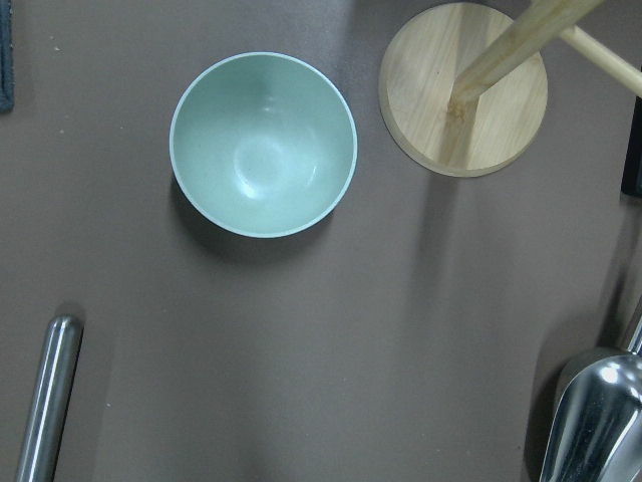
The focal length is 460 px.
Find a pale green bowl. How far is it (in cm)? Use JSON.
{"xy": [263, 144], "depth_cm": 37.9}
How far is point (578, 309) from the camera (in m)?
0.41
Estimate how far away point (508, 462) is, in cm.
40.0
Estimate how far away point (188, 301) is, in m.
0.38
